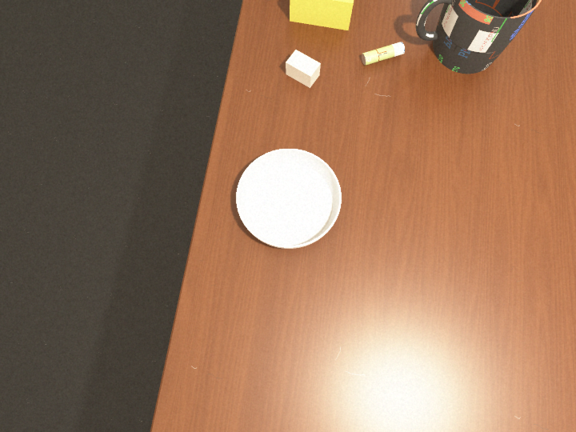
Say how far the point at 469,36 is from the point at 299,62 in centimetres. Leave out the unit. 18.4
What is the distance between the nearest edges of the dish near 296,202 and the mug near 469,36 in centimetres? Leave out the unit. 18.8
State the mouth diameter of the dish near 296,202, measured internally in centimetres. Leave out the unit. 10.6
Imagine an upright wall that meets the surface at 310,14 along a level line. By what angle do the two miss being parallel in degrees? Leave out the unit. 0
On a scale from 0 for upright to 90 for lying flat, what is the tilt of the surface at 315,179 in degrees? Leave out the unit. 90
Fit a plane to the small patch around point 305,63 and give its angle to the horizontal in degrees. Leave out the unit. 0
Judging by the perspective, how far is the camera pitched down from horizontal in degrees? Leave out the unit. 72
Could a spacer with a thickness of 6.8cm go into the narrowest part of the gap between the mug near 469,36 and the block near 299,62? Yes.
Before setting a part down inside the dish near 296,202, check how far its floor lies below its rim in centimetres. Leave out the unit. 2.1
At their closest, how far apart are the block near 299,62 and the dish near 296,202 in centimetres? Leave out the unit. 9.1
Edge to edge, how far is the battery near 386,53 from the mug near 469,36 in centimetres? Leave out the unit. 1.9
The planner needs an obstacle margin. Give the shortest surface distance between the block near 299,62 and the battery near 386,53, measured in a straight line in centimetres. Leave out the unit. 5.5
